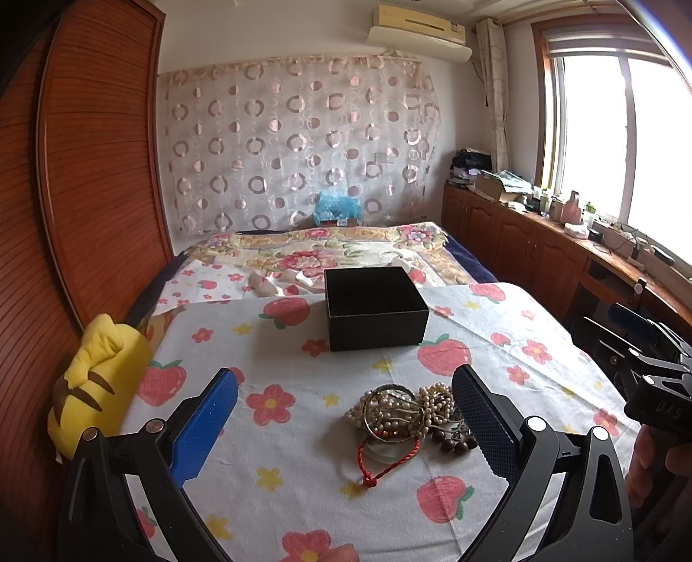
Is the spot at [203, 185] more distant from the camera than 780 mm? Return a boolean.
true
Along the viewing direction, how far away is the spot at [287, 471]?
Maybe 195 mm.
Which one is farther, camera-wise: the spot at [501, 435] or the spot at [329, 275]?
The spot at [329, 275], by depth.
